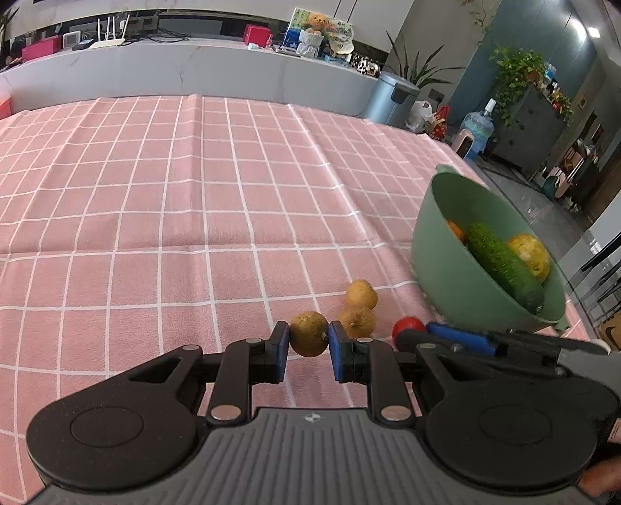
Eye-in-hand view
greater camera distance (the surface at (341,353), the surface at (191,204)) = The surface at (191,204)
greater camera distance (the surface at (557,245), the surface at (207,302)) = The surface at (557,245)
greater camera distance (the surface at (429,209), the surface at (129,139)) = The surface at (129,139)
